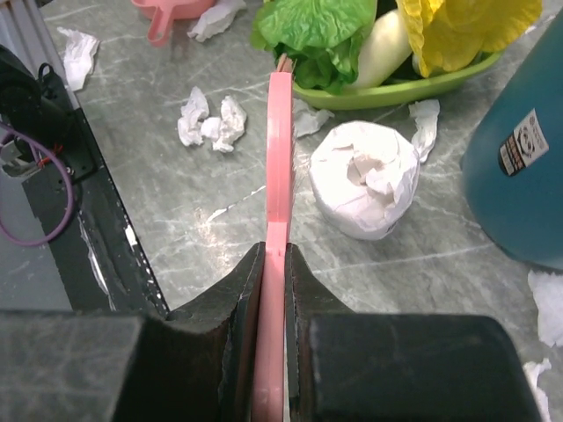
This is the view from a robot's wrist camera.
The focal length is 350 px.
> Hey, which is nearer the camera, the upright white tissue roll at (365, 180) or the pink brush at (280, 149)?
That's the pink brush.
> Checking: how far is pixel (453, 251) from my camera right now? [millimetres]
419 millimetres from the camera.
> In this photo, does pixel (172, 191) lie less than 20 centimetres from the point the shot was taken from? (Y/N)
N
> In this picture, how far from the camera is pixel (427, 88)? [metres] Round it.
Depth: 0.40 metres.
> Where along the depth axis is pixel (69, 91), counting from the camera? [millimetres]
551 millimetres.
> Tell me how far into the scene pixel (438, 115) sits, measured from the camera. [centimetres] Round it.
The camera is 46 centimetres from pixel (438, 115).
